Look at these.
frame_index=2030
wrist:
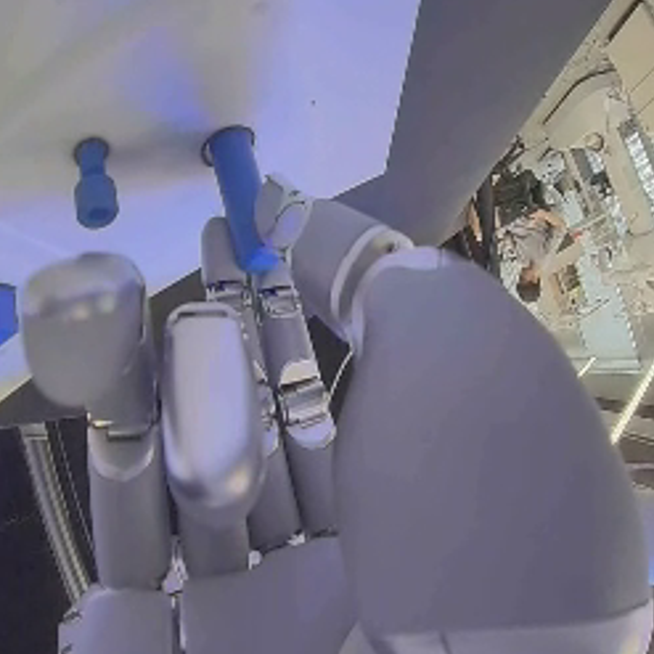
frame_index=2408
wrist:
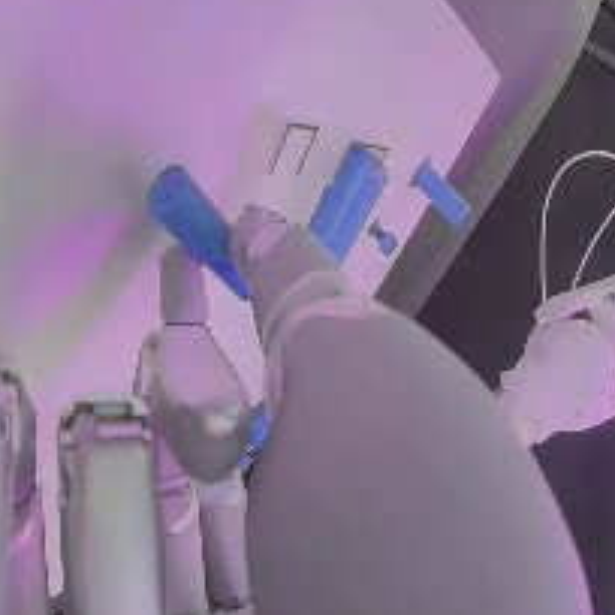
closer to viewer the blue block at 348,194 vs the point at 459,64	the blue block at 348,194
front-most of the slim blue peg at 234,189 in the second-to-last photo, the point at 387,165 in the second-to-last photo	the slim blue peg at 234,189 in the second-to-last photo
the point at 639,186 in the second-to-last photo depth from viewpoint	1.978 metres
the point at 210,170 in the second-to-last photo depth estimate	0.141 metres
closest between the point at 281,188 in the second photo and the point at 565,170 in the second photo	the point at 281,188 in the second photo
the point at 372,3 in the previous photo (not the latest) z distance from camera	0.101 metres
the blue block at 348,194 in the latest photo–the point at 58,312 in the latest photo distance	0.122 metres
